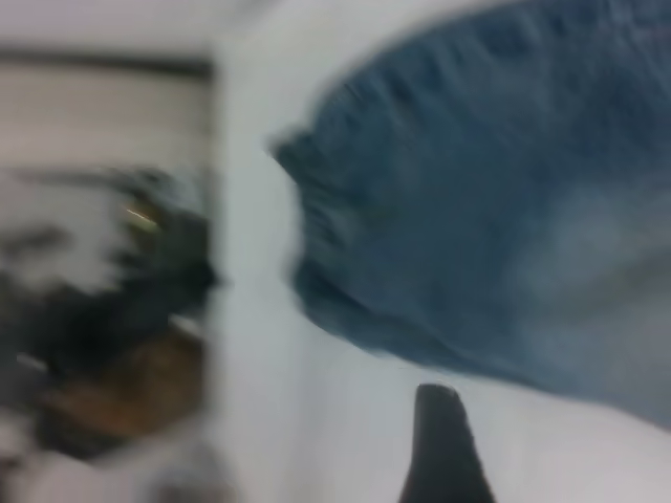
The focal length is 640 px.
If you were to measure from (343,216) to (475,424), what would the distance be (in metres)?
0.160

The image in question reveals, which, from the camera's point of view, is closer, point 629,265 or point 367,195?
point 629,265

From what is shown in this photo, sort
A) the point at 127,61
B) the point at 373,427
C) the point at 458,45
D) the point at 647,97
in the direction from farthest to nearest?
the point at 127,61, the point at 373,427, the point at 458,45, the point at 647,97

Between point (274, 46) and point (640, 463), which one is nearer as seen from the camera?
point (640, 463)

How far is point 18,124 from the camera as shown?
0.837 m

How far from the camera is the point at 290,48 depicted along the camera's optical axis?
62.0 cm

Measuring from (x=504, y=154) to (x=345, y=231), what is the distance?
148 mm

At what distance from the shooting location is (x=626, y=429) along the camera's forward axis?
11.34 inches

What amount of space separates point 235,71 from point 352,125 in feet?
1.361

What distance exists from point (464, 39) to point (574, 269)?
0.146 m

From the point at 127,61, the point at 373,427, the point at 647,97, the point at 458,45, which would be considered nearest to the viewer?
the point at 647,97

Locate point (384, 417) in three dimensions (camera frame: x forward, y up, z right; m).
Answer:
(0.487, -0.122, 0.042)

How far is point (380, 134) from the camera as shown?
1.343 ft

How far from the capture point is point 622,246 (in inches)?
10.04

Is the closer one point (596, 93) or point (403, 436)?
point (596, 93)

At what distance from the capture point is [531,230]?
29.1cm

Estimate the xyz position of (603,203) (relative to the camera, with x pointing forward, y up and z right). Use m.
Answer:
(0.263, 0.022, 0.112)

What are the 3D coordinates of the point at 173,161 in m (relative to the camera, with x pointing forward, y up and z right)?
(0.944, 0.141, -0.230)

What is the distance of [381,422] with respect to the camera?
19.45 inches

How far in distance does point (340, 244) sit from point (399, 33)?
5.82 inches

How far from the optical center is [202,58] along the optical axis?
907mm

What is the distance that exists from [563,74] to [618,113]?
0.121 ft

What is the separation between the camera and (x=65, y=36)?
79.9 centimetres
